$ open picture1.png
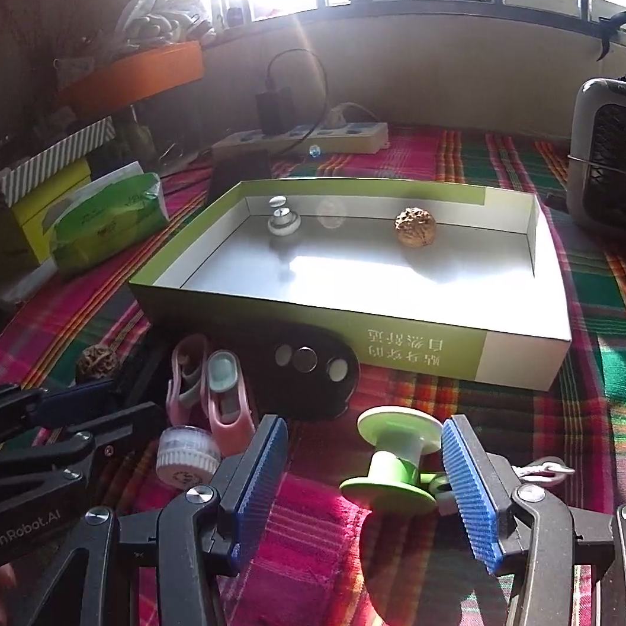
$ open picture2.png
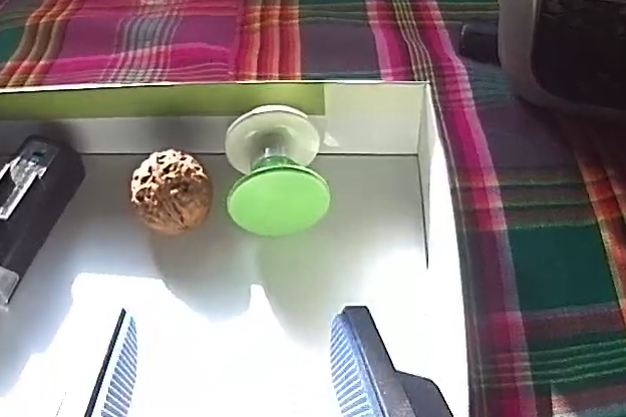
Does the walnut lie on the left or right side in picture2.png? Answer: Left.
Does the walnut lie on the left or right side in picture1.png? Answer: Right.
